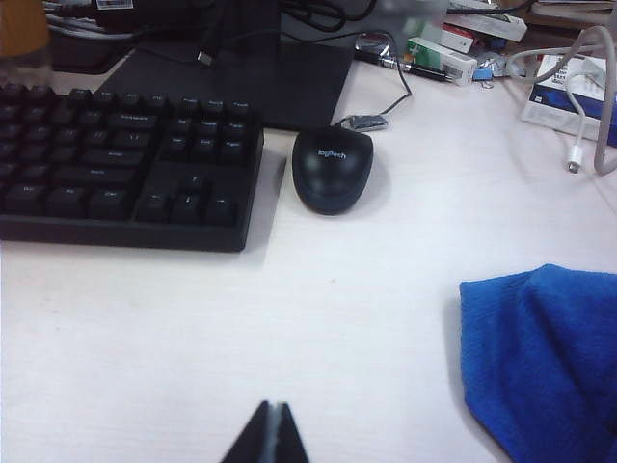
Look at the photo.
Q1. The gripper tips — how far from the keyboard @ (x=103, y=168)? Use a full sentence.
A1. The distance from the fingertips to the keyboard @ (x=103, y=168) is 0.237 meters.

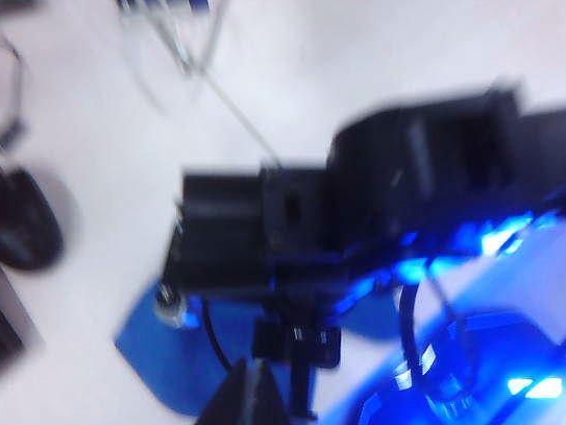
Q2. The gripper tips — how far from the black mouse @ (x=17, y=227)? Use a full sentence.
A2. The distance from the fingertips to the black mouse @ (x=17, y=227) is 0.405 meters.

